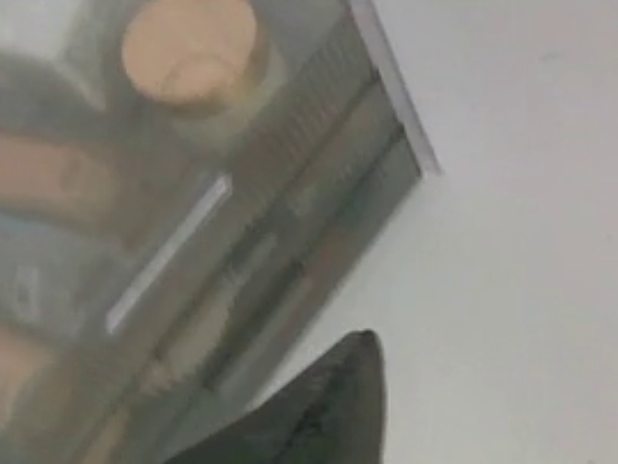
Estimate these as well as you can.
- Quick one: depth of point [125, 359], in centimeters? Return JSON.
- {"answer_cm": 40}
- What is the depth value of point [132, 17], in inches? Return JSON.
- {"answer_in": 17}
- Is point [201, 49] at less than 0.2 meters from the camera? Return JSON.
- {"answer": false}
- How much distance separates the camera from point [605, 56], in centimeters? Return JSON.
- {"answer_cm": 53}
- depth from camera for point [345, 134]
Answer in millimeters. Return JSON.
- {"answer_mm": 449}
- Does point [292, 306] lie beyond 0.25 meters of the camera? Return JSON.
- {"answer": true}
